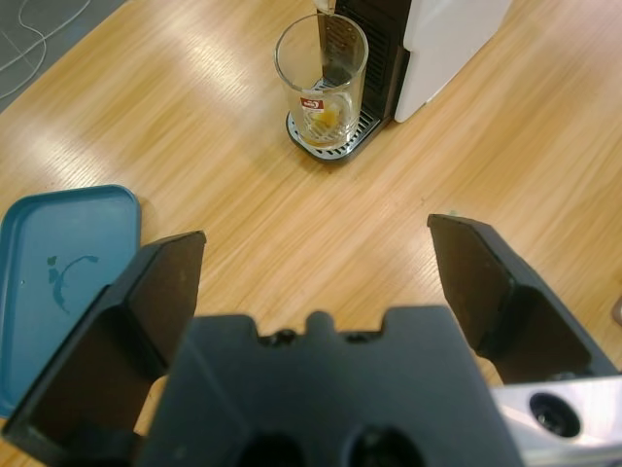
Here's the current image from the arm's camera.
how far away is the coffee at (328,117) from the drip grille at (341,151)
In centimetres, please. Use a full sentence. A string stretched from the drip grille at (341,151) to the coffee at (328,117) would measure 5.2 centimeters.
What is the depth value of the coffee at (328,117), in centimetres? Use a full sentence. The estimated depth of the coffee at (328,117) from the camera is 24.5 centimeters.
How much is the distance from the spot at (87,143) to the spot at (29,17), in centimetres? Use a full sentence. The distance of the spot at (87,143) from the spot at (29,17) is about 199.2 centimeters.
